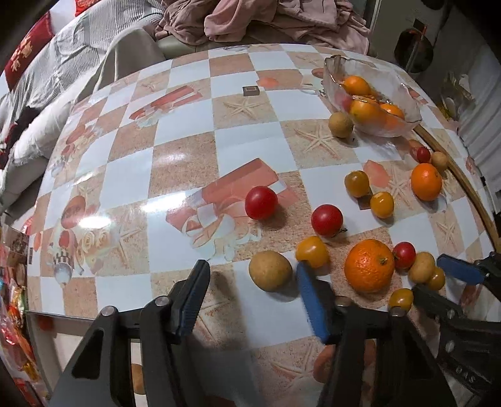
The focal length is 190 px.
i wonder if the tan round fruit at 270,275 is wider than 11 millimeters
yes
What's the depth of the orange at 369,265 in this frame?
The camera's distance to the orange at 369,265 comes out to 100 millimeters.
What's the z-distance of the tan round fruit at 270,275 from the camera?
The camera is separated from the tan round fruit at 270,275 by 107 millimeters.
